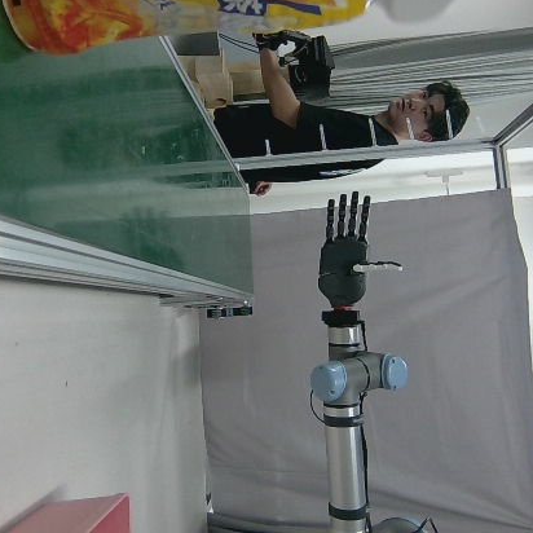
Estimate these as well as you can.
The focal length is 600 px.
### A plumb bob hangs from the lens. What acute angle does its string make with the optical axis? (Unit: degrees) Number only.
86

